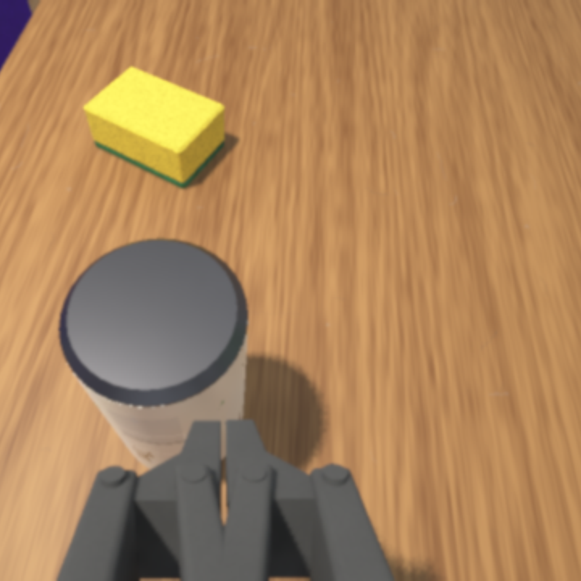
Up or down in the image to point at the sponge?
up
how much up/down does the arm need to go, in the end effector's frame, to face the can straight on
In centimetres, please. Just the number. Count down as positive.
-0.6
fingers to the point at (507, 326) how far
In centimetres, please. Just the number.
25.0
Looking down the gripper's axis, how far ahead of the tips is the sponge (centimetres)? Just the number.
25.9
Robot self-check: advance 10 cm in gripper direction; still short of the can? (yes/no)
No
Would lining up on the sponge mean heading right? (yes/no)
No
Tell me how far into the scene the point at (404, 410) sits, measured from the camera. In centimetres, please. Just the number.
27.2
